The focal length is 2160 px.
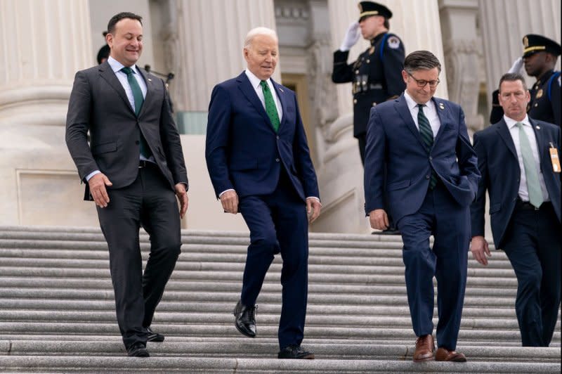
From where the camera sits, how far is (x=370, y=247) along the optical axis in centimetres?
1751

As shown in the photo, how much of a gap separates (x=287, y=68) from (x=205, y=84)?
1073 cm

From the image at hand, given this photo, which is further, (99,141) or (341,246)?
(341,246)

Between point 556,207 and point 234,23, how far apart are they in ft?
37.3

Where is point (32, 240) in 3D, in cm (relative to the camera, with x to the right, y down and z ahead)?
(-185, 40, 1609)

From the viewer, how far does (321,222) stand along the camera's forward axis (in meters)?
23.0

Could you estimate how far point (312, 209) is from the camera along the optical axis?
11.9 metres

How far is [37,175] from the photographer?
19.4 metres

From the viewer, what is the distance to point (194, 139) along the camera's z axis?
20762mm

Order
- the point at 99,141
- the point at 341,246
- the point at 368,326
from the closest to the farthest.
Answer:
the point at 99,141 < the point at 368,326 < the point at 341,246

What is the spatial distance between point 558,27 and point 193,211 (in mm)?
6169

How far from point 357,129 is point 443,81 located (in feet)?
10.3

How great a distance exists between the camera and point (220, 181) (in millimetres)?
11720

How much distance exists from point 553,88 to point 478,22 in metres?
18.9

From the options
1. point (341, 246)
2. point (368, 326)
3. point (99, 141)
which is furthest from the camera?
point (341, 246)

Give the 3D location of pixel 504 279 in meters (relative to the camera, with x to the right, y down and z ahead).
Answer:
(1.72, 0.71, 16.58)

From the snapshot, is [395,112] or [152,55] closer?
[395,112]

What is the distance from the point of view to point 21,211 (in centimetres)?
1922

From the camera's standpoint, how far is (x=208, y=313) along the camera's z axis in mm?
13918

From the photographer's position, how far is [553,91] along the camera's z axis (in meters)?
15.8

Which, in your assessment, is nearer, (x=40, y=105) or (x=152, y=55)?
(x=40, y=105)

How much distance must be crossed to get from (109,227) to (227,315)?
2409 mm

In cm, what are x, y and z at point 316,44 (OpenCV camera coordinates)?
(57, -227, 3443)
